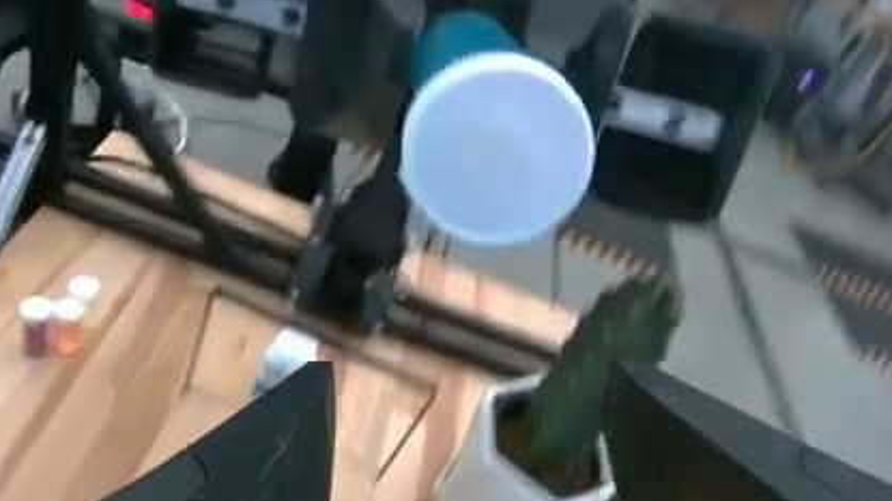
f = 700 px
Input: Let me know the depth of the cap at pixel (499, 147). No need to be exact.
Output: About 99 mm
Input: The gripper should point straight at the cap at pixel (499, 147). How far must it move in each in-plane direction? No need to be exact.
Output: 3 mm to the right; 37 mm up
